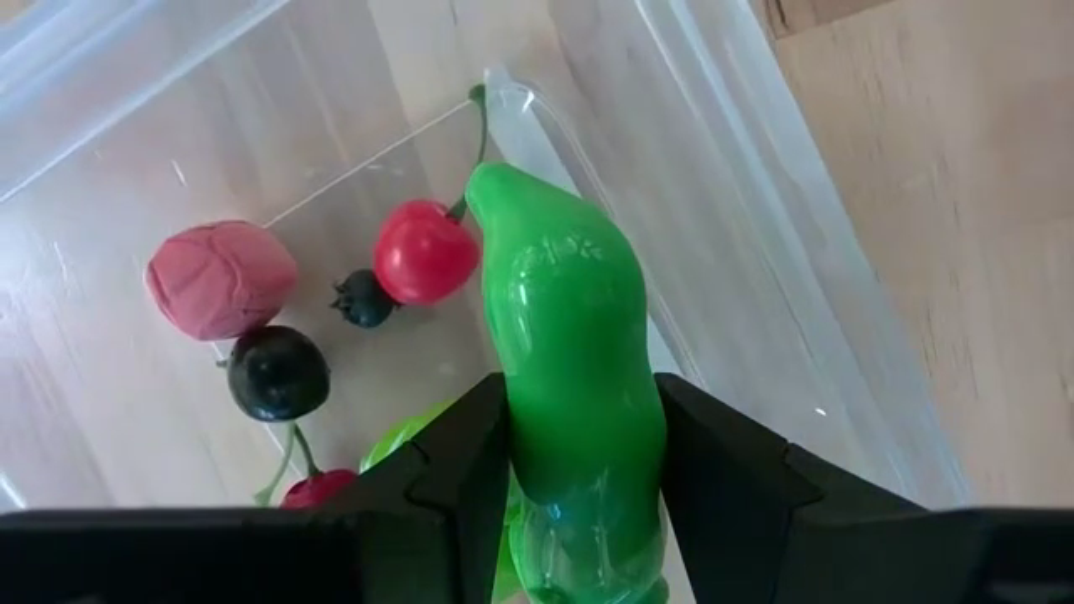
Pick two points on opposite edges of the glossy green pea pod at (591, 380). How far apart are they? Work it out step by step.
Real size ≈ 2.4 cm
Endpoints: (508, 391), (651, 373)
Size in pixels = √((651 − 508)² + (391 − 373)²) = 144 px
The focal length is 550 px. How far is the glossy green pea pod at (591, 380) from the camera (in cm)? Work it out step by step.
Distance = focal length × real size / size in pixels = 550 × 2.4 / 144 = 9.2 cm
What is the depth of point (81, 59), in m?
0.145
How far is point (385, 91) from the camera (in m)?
0.142
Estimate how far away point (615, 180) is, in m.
0.142
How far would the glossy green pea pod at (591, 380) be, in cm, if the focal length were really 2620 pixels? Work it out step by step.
Distance = focal length × real size / size in pixels = 2620 × 2.4 / 144 = 43.7 cm
